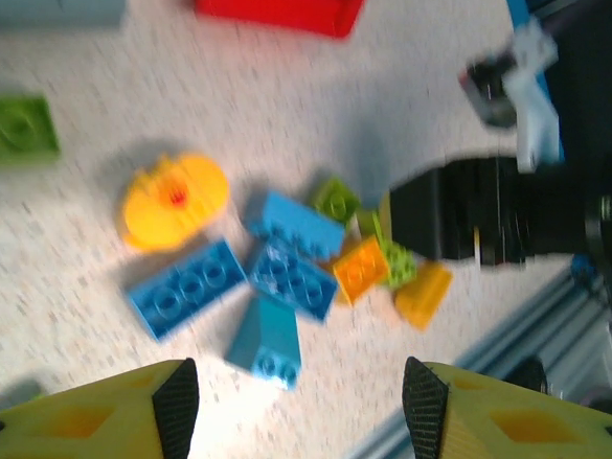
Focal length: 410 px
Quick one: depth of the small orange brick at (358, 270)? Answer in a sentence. The distance between the lens and the small orange brick at (358, 270) is 30 centimetres.
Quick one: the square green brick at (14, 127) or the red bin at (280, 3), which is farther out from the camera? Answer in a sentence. Of the red bin at (280, 3) and the square green brick at (14, 127), the more distant from the viewpoint is the red bin.
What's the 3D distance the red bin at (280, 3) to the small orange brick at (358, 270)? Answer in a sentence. A string stretched from the red bin at (280, 3) to the small orange brick at (358, 270) would measure 19 centimetres.
